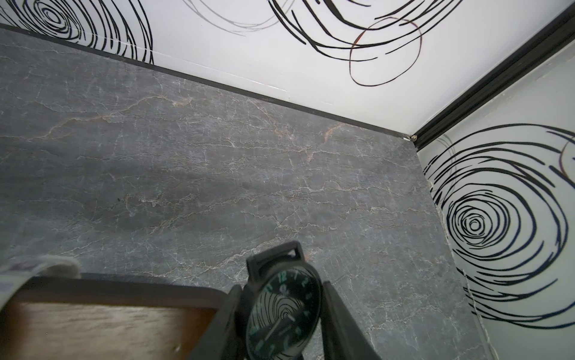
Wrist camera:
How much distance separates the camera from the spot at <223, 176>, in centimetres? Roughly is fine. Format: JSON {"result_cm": 30}
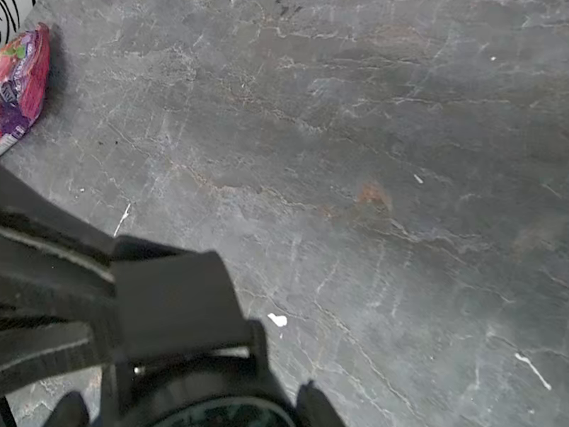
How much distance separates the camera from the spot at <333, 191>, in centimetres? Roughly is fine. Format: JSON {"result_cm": 29}
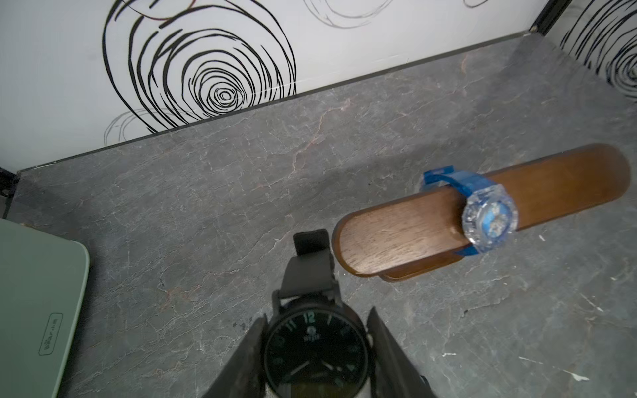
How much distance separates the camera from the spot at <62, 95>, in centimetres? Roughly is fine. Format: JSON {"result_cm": 36}
